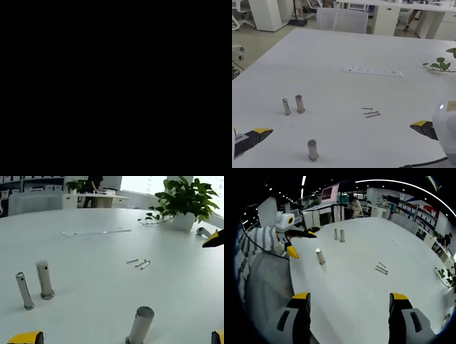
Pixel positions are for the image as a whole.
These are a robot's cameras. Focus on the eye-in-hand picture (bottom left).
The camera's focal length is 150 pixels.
The picture puts point column 62, row 277 at a depth of 293mm.
Given point column 155, row 192 and point column 155, row 245, the farther one from the lens is point column 155, row 192.
Of the pair point column 9, row 258 and point column 158, row 239, the one farther out is point column 158, row 239.
Given point column 214, row 284 and point column 3, row 244, the farther one from the lens is point column 3, row 244.
From point column 155, row 245 to point column 3, row 244 it is 551mm.
